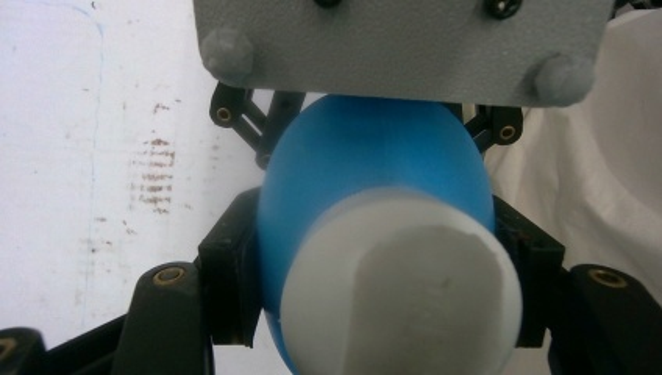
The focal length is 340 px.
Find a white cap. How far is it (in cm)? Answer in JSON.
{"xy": [400, 305], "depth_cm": 5.5}
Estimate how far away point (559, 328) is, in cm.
7.0
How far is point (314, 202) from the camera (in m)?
0.073
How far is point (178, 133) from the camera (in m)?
0.326
